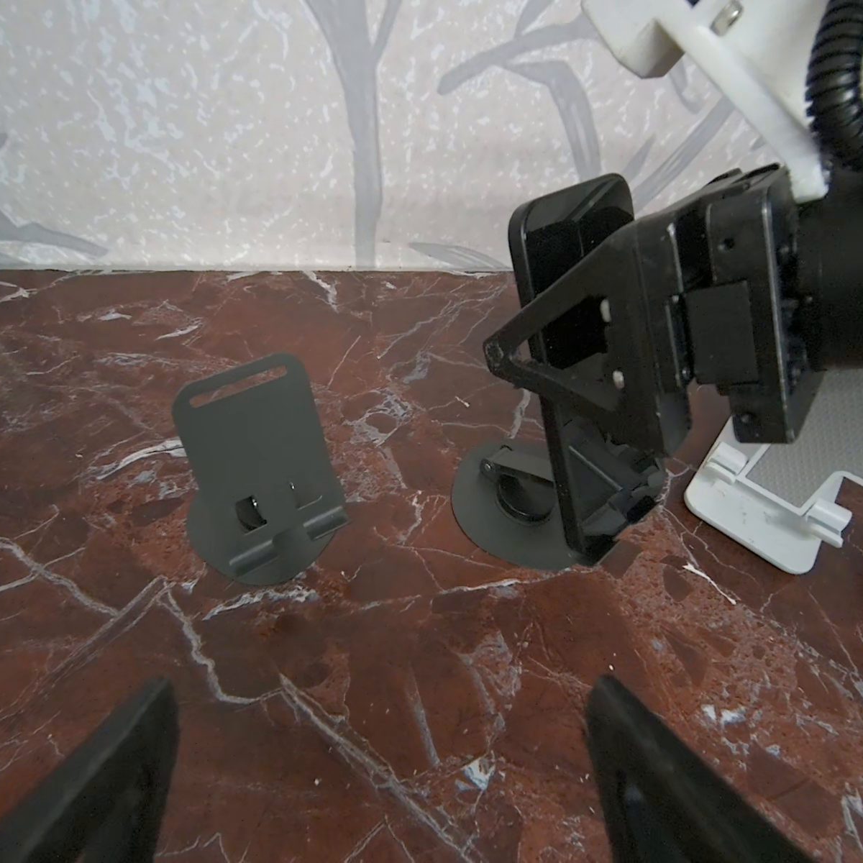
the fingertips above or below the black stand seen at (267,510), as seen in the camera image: Below.
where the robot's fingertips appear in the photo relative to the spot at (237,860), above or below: Above.
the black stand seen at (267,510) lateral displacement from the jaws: Left: 5 cm.
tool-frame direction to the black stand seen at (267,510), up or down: Down.
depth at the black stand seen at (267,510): 22 cm.
